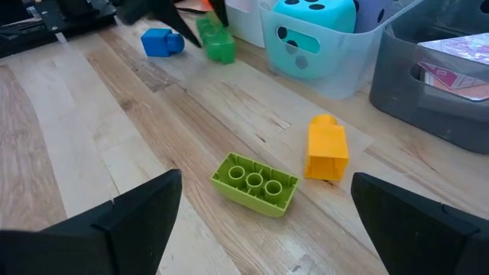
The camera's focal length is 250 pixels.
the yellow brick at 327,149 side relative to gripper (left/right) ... right
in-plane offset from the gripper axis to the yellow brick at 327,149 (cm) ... 5 right / 2 down
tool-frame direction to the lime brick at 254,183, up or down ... down
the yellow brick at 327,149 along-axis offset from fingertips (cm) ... 9
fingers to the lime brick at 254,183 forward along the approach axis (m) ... 0.08
